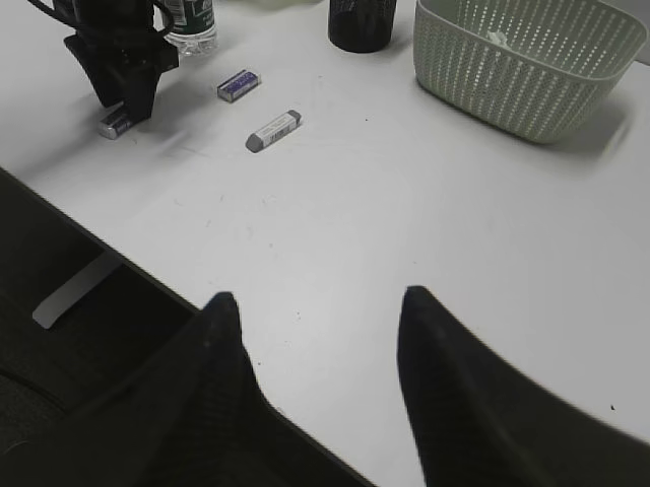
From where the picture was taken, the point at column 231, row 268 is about three hundred ninety-four millimetres away.
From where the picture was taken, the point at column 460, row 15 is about five hundred eighty-two millimetres away.
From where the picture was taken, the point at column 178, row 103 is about five hundred eighteen millimetres away.
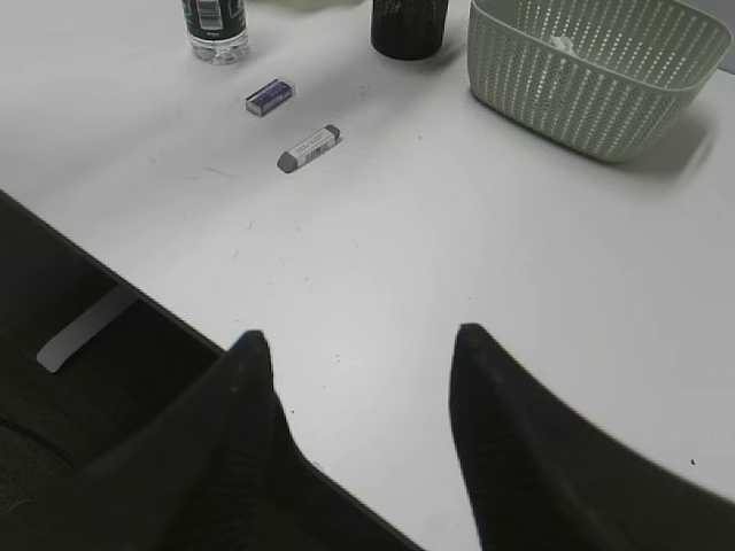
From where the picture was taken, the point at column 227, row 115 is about five hundred twenty-two millimetres away.
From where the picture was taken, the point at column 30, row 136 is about four hundred ninety-four millimetres away.
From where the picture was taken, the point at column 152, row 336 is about one thousand one hundred seventy-nine millimetres away.
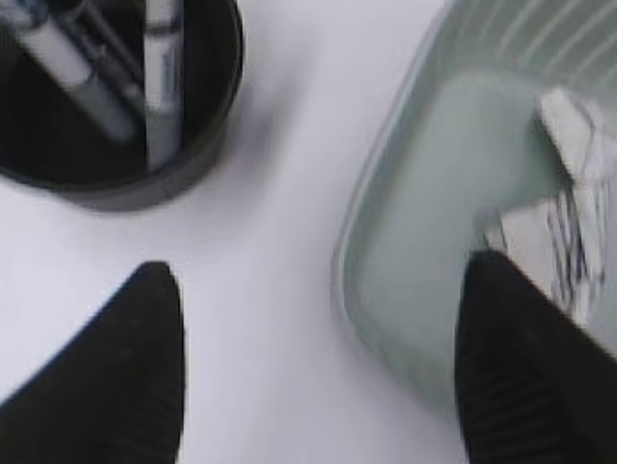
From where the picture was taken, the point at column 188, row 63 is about two hundred seventy-nine millimetres away.
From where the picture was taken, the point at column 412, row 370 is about three hundred twenty-three millimetres away.
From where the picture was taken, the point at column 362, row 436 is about three hundred twenty millimetres away.
